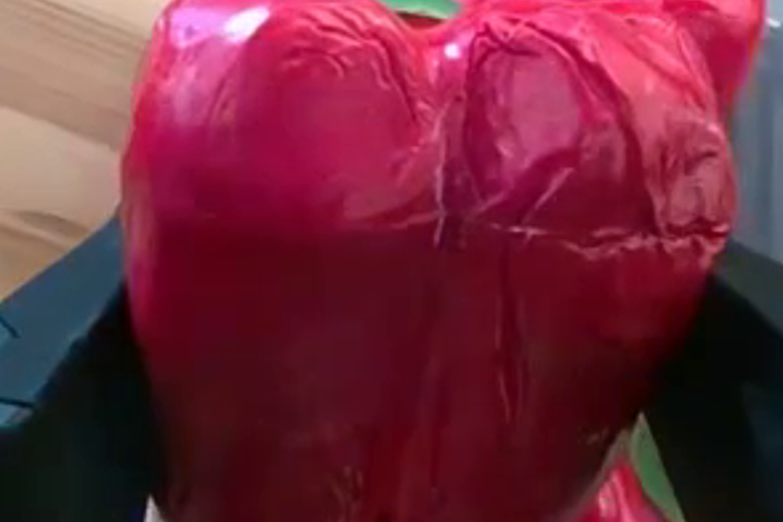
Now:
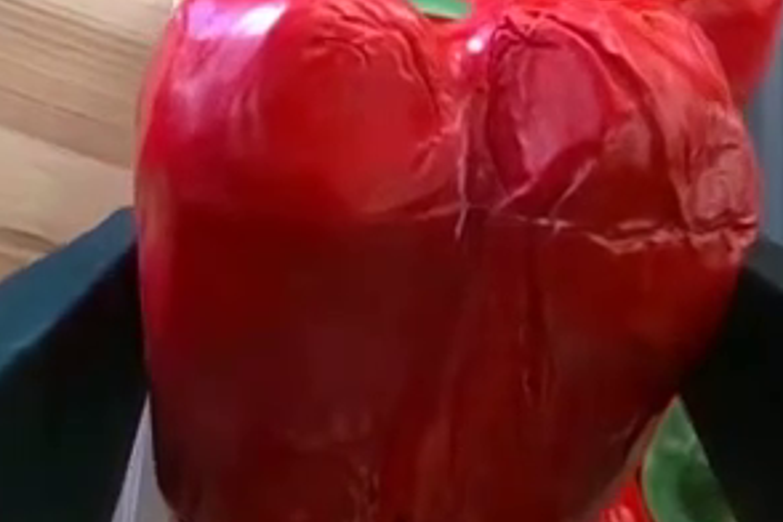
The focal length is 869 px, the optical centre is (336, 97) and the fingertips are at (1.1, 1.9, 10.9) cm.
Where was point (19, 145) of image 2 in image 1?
[57, 137]
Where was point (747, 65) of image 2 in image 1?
[728, 83]
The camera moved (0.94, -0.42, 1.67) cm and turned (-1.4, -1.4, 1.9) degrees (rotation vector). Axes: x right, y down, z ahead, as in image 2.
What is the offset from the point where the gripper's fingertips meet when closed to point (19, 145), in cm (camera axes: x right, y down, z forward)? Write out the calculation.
Same point in image 1: (57, 137)
Lens distortion: small
Without the rotation = (57, 137) rotated by (1.4, 1.4, -1.9) degrees = (82, 124)
Shift in x = 82 - 19 = 63 px
Pixels from centre = 82 - 336 = -254 px
Depth = (focal length * move right - pixels from centre * move ahead) / shift = (869 * 0.94 - (-254) * 1.67) / 63 = (816.86 - (-424.18)) / 63 = 1241.04 / 63 = 19.7 cm
Right of the camera = (x - centre x) * depth / focal length = (19 - 336) * 19.7 / 869 = -7.2 cm
Down from the camera = (y - centre y) * depth / focal length = (145 - 97) * 19.7 / 869 = 1.1 cm
Offset = (right, down, depth) - fingertips = (-7.2, 1.1, 19.7) - (1.1, 1.9, 10.9) = (-8.3, -0.8, 8.8) cm
Between the fingers? no
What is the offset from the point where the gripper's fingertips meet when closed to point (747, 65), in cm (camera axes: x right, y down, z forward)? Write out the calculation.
Same point in image 1: (728, 83)
Lens distortion: small
Without the rotation = (728, 83) rotated by (1.4, 1.4, -1.9) degrees = (753, 48)
Shift in y = 48 - 65 = -17 px
Pixels from centre = 48 - 97 = -49 px
Depth = (focal length * move down - pixels from centre * move ahead) / shift = (869 * (-0.42) - (-49) * 1.67) / (-17) = (-364.98 - (-81.83)) / (-17) = -283.15 / (-17) = 16.7 cm
Right of the camera = (x - centre x) * depth / focal length = (747 - 336) * 16.7 / 869 = 7.9 cm
Down from the camera = (y - centre y) * depth / focal length = (65 - 97) * 16.7 / 869 = -0.6 cm
Offset = (right, down, depth) - fingertips = (7.9, -0.6, 16.7) - (1.1, 1.9, 10.9) = (6.8, -2.5, 5.8) cm
Between the fingers? no
